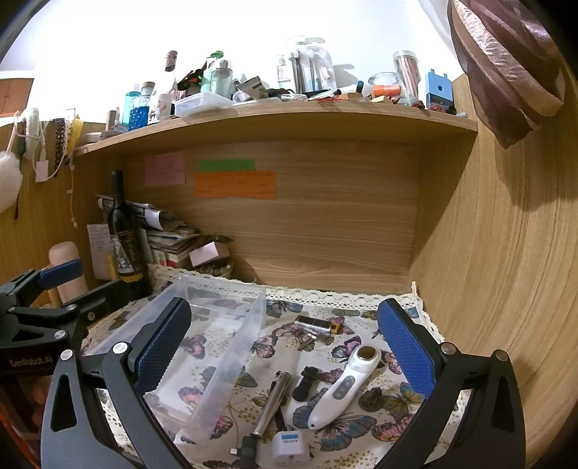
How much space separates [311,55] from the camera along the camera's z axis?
0.338m

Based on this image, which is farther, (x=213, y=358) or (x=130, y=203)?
(x=130, y=203)

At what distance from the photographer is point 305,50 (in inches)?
13.09

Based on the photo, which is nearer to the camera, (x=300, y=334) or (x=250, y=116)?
(x=250, y=116)

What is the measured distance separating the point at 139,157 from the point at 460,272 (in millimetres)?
775

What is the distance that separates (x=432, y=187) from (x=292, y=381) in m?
0.403

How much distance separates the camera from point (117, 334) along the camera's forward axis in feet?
0.687

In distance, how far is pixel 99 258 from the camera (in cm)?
42.9

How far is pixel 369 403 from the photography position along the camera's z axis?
0.206m

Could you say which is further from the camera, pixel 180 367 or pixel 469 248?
pixel 180 367

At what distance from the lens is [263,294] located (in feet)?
1.137

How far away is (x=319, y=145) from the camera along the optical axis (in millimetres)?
431

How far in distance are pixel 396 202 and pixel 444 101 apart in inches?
9.60

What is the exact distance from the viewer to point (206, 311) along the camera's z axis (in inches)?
15.62

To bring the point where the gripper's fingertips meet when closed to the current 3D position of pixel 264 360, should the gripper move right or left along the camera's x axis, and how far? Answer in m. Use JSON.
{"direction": "left", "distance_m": 0.029}

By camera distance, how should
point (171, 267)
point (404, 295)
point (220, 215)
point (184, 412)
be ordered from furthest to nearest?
point (220, 215) > point (171, 267) > point (404, 295) > point (184, 412)

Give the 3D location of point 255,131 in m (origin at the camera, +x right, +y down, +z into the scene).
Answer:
(-0.046, -0.183, 0.345)

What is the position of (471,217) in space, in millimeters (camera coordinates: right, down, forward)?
(253, -29, 219)

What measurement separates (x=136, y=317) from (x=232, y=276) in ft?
1.022

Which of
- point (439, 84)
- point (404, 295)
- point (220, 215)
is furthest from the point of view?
point (220, 215)

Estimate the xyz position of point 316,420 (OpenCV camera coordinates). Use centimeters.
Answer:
(3.6, 19.5, 18.1)

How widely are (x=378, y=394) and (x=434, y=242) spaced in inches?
10.63

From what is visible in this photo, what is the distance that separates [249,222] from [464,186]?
436mm

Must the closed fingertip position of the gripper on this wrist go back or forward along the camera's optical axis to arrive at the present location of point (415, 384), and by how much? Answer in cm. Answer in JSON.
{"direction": "back", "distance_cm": 6.9}

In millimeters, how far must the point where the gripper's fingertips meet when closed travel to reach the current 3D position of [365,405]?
208

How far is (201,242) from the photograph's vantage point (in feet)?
1.540

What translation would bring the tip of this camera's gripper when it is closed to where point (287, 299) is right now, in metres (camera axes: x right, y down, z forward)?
(0.007, 0.086, 0.312)
